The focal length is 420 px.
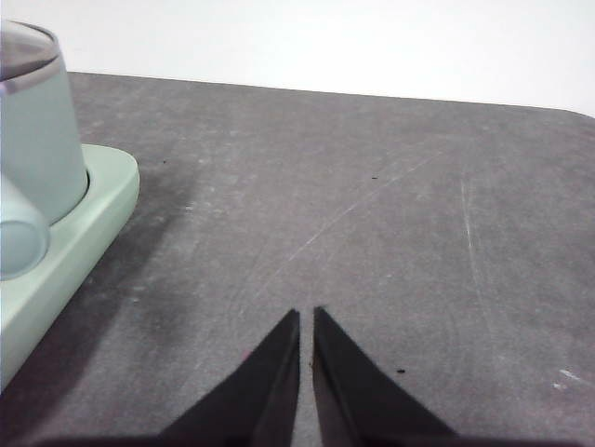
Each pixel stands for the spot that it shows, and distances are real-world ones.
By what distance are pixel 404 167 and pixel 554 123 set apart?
12.24 inches

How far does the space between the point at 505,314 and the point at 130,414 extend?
0.245 m

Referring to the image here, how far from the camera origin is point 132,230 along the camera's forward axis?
34.7cm

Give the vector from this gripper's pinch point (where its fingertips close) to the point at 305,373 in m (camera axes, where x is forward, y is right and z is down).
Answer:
(0.120, -0.001, 0.058)

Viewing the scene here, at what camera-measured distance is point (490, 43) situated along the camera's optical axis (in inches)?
24.85

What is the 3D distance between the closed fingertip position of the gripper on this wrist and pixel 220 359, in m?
0.145

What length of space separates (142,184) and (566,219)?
40.9 centimetres

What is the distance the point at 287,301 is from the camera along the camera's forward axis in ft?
0.960

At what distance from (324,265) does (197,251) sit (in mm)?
101

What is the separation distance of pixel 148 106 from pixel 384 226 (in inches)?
15.38

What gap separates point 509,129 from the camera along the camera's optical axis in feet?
1.946

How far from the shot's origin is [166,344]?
256 millimetres

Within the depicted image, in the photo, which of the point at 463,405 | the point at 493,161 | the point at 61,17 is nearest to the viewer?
the point at 463,405

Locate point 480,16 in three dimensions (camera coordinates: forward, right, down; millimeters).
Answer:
(613, 255, -300)

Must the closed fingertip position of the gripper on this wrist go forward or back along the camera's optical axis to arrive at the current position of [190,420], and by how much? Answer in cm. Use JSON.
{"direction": "back", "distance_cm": 5.3}

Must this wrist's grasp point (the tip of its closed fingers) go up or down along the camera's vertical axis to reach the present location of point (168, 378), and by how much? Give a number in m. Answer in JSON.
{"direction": "down", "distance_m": 0.058}

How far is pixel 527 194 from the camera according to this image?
1.444 feet

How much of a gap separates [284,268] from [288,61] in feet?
1.486

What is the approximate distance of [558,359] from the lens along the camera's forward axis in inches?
10.42

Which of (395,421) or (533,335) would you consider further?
(533,335)

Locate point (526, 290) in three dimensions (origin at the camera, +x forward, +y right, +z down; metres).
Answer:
(0.317, 0.167, 0.051)

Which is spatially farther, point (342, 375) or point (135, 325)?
point (135, 325)

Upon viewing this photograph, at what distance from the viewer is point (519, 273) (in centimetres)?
33.3

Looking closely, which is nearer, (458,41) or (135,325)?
(135,325)

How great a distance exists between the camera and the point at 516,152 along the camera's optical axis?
0.530m

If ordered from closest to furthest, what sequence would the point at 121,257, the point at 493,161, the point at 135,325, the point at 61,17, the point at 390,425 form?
1. the point at 390,425
2. the point at 135,325
3. the point at 121,257
4. the point at 493,161
5. the point at 61,17

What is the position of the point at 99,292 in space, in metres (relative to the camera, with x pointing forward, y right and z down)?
(0.287, -0.140, 0.048)
